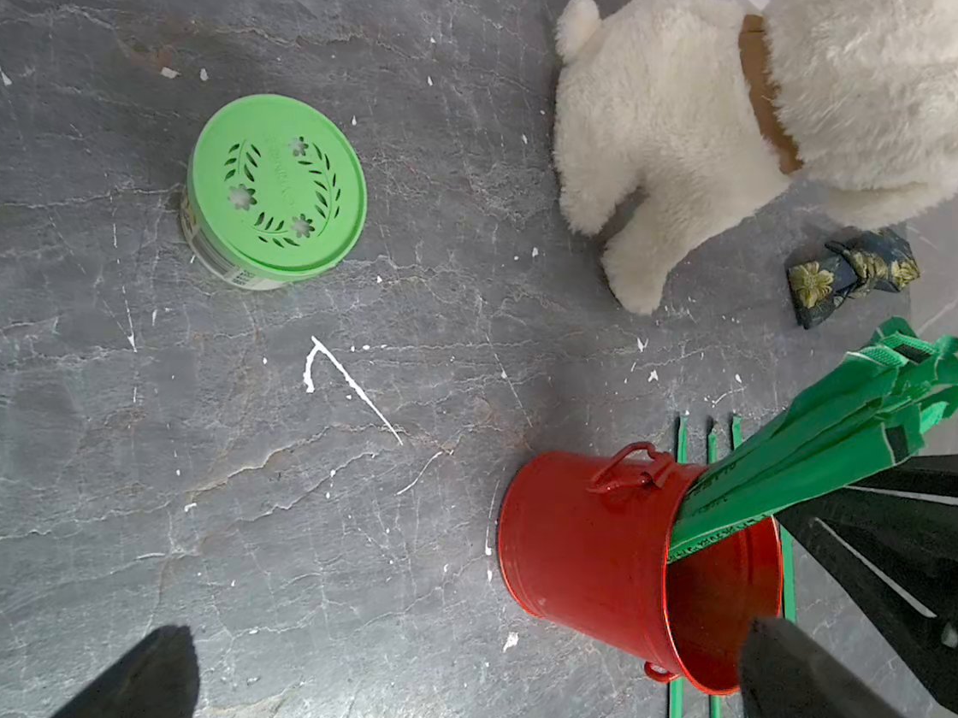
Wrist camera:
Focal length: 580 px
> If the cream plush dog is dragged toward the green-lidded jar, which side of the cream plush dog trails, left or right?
right
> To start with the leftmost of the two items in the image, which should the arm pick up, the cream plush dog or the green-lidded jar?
the green-lidded jar
